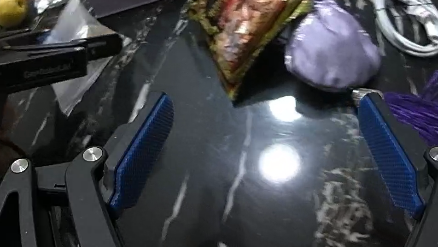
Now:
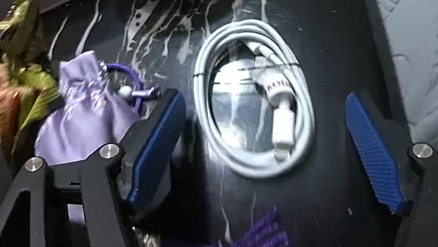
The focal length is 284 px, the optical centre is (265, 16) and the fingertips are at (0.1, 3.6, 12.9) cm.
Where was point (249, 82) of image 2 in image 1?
[403, 18]
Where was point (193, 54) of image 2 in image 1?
[367, 4]
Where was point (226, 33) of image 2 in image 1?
out of view
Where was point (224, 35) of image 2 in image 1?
out of view
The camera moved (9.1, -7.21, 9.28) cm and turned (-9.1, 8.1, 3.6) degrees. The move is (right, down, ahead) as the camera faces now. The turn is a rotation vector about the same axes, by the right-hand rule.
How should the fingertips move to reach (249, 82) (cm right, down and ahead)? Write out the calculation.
In image 1: (403, 18)
Lens distortion: large, but it mostly cancels out here
With the camera's turn undone = (403, 18) rotated by (9.1, -8.1, -3.6) degrees = (356, -33)
Disparity in y = -33 - 82 = -115 px
Pixels from centre = -33 - 16 = -49 px
Depth = (focal length * move down - pixels from centre * move ahead) / disparity = (284 * (-7.21) - (-49) * 9.28) / (-115) = (-2047.64 - (-454.72)) / (-115) = -1592.92 / (-115) = 13.9 cm
Right of the camera = (x - centre x) * depth / focal length = (249 - 265) * 13.9 / 284 = -0.8 cm
Down from the camera = (y - centre y) * depth / focal length = (82 - 16) * 13.9 / 284 = 3.2 cm
Offset = (right, down, depth) - fingertips = (-0.8, 3.2, 13.9) - (0.1, 3.6, 12.9) = (-0.9, -0.4, 1.0) cm
Between the fingers? maybe
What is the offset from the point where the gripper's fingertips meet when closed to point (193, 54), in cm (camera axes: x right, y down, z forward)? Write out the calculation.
In image 1: (367, 4)
Lens distortion: small
With the camera's turn undone = (367, 4) rotated by (9.1, -8.1, -3.6) degrees = (323, -46)
Disparity in x = 323 - 193 = 130 px
Pixels from centre = 323 - 265 = 58 px
Depth = (focal length * move right - pixels from centre * move ahead) / disparity = (284 * 9.1 - 58 * 9.28) / 130 = (2584.4 - 538.24) / 130 = 2046.16 / 130 = 15.7 cm
Right of the camera ~ -4.1 cm
Down from the camera ~ 2.2 cm
Offset = (right, down, depth) - fingertips = (-4.1, 2.2, 15.7) - (0.1, 3.6, 12.9) = (-4.2, -1.4, 2.8) cm
Between the fingers? no
